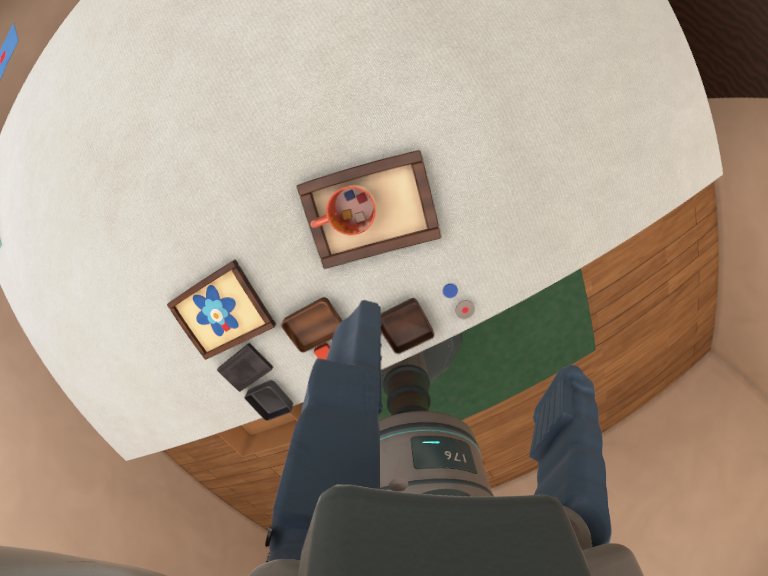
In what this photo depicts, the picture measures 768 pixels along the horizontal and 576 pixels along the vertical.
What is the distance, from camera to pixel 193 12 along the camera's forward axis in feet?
1.222

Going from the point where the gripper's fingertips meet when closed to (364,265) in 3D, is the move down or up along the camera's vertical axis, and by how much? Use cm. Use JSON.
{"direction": "up", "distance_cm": 6.4}

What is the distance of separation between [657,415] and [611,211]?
2.339 meters

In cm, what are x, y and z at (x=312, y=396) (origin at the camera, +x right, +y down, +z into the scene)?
(-1.8, 2.8, 7.6)

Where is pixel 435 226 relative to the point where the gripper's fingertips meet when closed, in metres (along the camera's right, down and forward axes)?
(0.095, -0.129, 0.387)

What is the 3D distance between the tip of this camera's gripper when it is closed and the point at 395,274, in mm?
445

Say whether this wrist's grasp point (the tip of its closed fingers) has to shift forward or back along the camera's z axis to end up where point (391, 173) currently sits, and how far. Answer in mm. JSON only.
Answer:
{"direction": "forward", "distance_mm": 365}

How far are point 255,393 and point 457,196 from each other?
0.634m

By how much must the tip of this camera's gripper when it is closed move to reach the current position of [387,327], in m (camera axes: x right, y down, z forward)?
(0.012, 0.058, 0.480)

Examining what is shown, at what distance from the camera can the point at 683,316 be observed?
5.008 feet

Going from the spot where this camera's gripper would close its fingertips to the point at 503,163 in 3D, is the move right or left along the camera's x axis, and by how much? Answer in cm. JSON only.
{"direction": "right", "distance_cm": 22.3}

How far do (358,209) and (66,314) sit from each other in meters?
0.973

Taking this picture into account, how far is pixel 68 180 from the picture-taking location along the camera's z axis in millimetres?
478

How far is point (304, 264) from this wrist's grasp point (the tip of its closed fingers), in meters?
0.460

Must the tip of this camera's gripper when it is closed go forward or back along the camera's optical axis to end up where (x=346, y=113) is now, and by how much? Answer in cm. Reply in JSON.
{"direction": "forward", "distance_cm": 33.1}

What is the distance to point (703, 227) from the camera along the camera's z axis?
128.2 cm

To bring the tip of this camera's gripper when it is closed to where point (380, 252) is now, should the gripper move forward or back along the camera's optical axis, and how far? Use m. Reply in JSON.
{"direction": "forward", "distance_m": 0.403}

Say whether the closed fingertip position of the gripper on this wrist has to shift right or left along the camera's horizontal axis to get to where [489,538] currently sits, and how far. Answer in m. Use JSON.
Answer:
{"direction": "right", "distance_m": 0.016}

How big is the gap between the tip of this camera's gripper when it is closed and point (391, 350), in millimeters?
517

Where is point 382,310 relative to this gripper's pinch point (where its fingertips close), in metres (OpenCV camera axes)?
(0.002, 0.023, 0.470)
